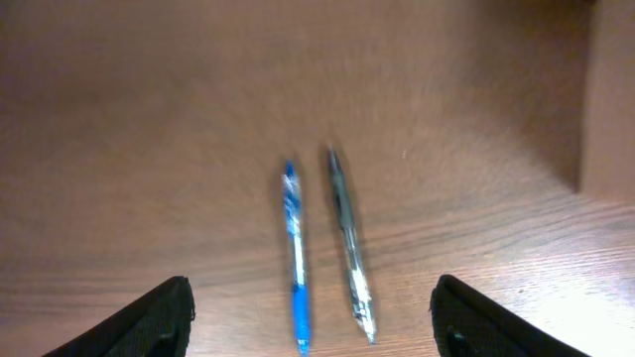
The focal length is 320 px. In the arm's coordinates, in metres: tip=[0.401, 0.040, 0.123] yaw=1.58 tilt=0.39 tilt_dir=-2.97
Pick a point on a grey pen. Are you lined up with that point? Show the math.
Grey pen: pixel (358, 283)
Where the gripper would land: (329, 213)
Error right in the picture ≈ 0.022 m
Error up in the picture ≈ -0.048 m
Picture right, in the arm's axes = (cos(yaw), sin(yaw)) = (cos(1.58), sin(1.58)) = (-0.009, 1.000)
Picture up, in the arm's axes = (-sin(yaw), cos(yaw)) = (-1.000, -0.009)
Move = error right * picture right + error up * picture up = 0.022 * (-0.009, 1.000) + (-0.048) * (-1.000, -0.009) = (0.048, 0.022) m
Target = tip + move = (0.401, 0.040) + (0.048, 0.022) = (0.449, 0.062) m
Distance to move = sqrt(0.048^2 + 0.022^2) = 0.053 m
Lined up (within 0.02 m)? 0.053 >= 0.02, so no
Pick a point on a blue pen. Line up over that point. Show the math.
Blue pen: pixel (292, 193)
Where the gripper would land: (329, 213)
Error right in the picture ≈ -0.027 m
Error up in the picture ≈ 0.014 m
Picture right, in the arm's axes = (cos(yaw), sin(yaw)) = (cos(1.58), sin(1.58)) = (-0.009, 1.000)
Picture up, in the arm's axes = (-sin(yaw), cos(yaw)) = (-1.000, -0.009)
Move = error right * picture right + error up * picture up = -0.027 * (-0.009, 1.000) + 0.014 * (-1.000, -0.009) = (-0.014, -0.027) m
Target = tip + move = (0.401, 0.040) + (-0.014, -0.027) = (0.387, 0.013) m
Distance to move = sqrt((-0.014)^2 + (-0.027)^2) = 0.030 m
Lined up before the move (within 0.02 m)? 0.030 >= 0.02, so no
